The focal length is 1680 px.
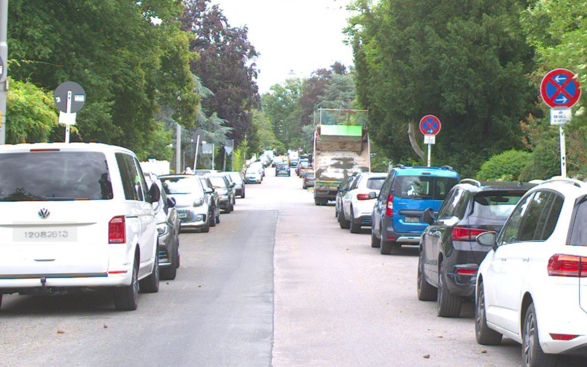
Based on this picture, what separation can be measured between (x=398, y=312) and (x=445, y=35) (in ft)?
124

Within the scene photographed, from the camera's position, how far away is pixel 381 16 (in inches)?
2352

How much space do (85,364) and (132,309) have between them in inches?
208

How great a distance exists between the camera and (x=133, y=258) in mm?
18900

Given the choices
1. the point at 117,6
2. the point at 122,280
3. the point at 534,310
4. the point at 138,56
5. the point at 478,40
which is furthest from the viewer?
the point at 478,40

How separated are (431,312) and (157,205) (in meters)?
3.78

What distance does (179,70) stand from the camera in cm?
5232

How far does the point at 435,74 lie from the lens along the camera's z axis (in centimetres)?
5776

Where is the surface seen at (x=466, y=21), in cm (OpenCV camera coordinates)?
(608, -566, 5886)

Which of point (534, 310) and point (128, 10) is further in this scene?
point (128, 10)

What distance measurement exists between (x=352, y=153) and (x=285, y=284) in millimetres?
51600

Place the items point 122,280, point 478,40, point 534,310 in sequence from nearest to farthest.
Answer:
point 534,310 → point 122,280 → point 478,40

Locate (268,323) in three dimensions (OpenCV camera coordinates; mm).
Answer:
(-267, 1486, 17876)

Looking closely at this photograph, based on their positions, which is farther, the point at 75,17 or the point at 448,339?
the point at 75,17

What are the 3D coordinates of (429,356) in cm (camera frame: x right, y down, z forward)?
(124, 156, 1523)

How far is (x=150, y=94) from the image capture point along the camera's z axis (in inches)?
1998

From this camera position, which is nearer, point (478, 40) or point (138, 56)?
point (138, 56)

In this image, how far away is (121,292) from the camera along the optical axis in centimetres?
1978

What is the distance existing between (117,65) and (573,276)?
96.2 ft

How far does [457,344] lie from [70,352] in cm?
388

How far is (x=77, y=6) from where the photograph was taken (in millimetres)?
40698

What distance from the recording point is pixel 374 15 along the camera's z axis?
67184 millimetres

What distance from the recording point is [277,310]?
19894 millimetres
